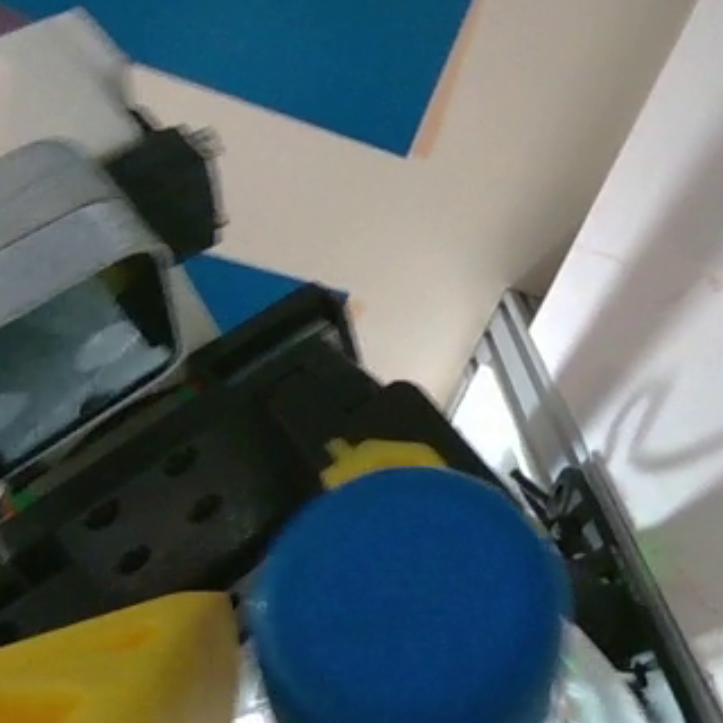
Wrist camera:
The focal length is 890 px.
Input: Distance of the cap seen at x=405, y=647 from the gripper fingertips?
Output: ~0.014 meters
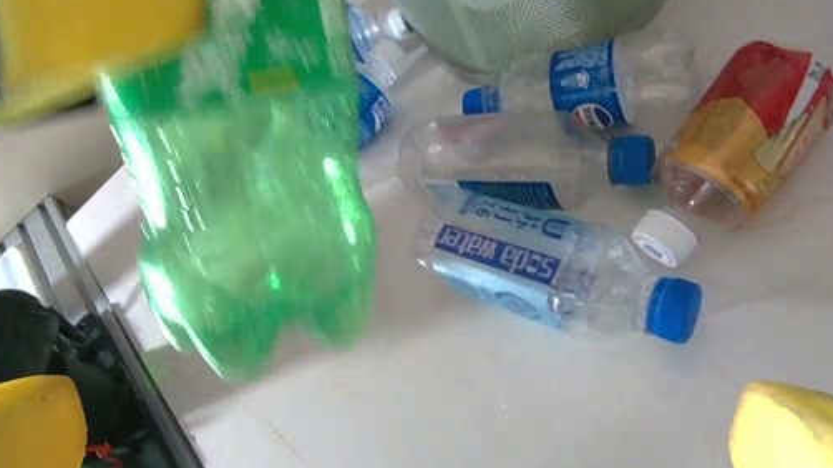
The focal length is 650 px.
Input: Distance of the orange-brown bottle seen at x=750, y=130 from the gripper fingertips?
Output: ~0.310 meters
